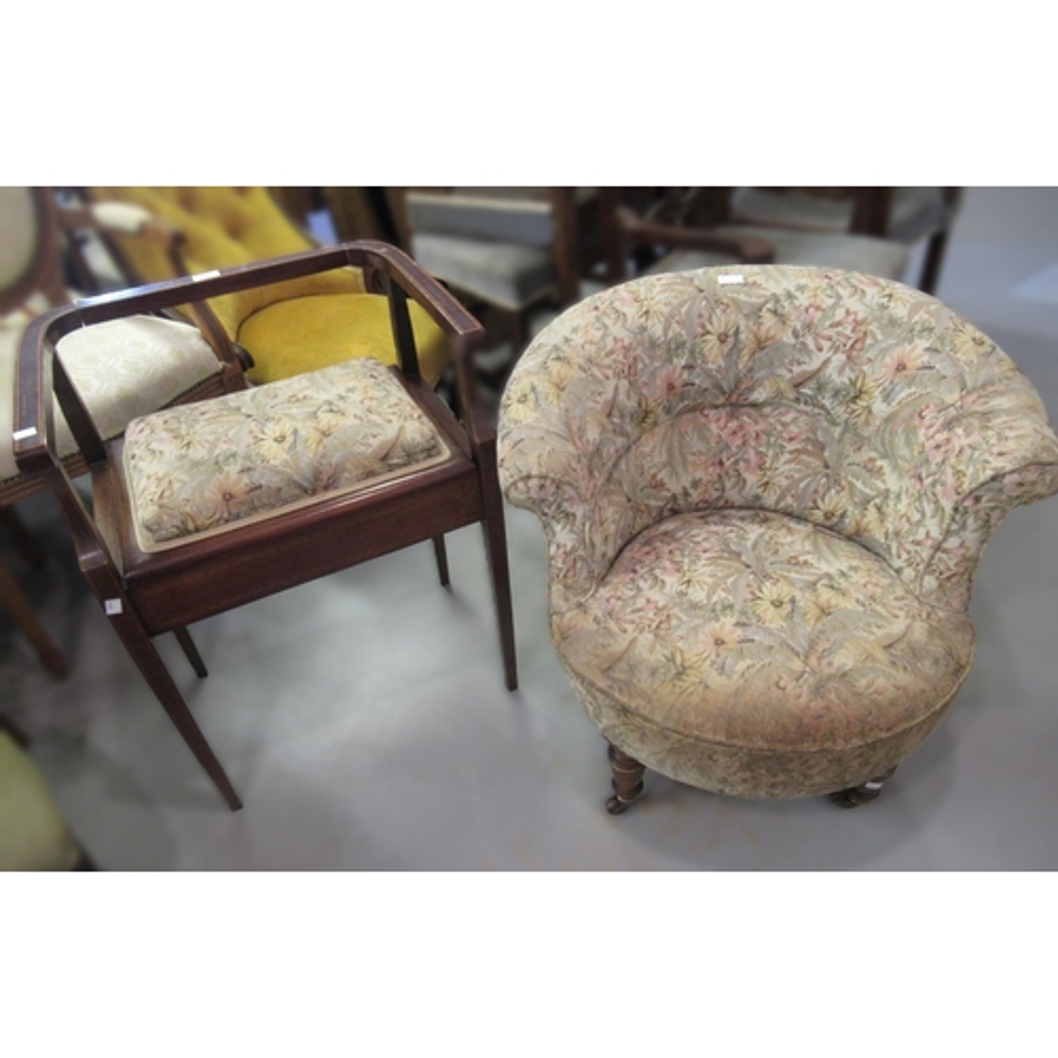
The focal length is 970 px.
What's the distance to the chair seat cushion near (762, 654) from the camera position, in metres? Approximately 1.319 m
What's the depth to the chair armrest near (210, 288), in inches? Approximately 58.2 in
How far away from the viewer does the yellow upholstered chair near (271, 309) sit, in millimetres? Approximately 1646 mm
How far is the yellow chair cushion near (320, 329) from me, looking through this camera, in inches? Approximately 64.6 in
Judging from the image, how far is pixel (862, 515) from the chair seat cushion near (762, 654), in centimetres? Approximately 30.3 cm
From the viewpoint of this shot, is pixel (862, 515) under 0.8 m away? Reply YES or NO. NO
